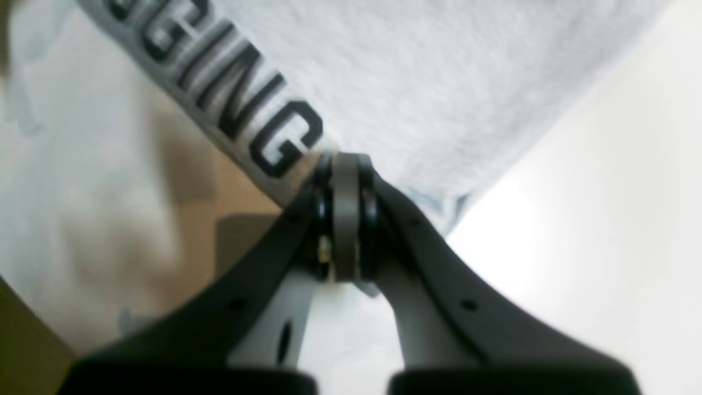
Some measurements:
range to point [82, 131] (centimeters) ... 17.1
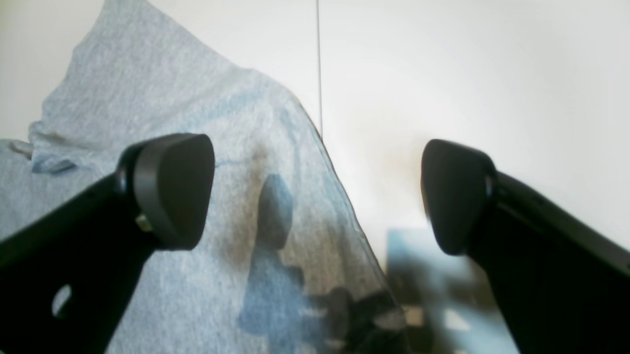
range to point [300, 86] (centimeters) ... 18.2
